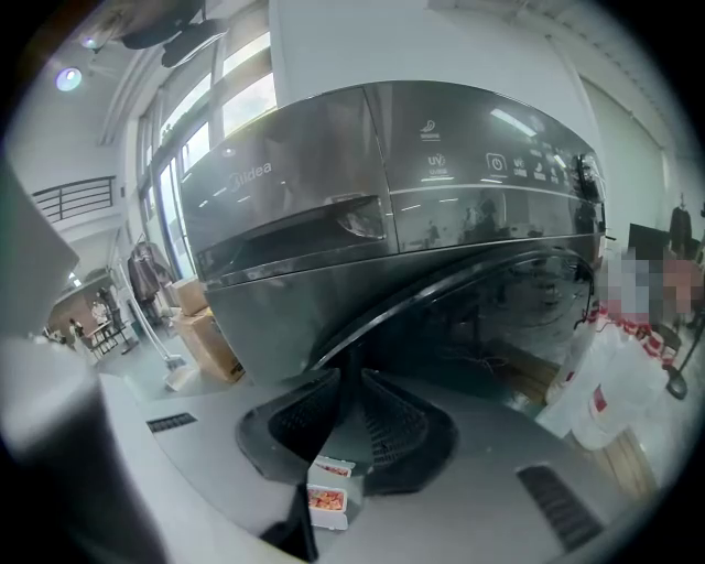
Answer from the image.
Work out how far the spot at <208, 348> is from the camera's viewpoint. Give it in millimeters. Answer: 751 millimeters
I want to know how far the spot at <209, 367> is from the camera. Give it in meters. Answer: 0.854 meters
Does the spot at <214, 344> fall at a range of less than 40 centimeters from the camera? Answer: no
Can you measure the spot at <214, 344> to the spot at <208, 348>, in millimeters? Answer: 42 millimeters
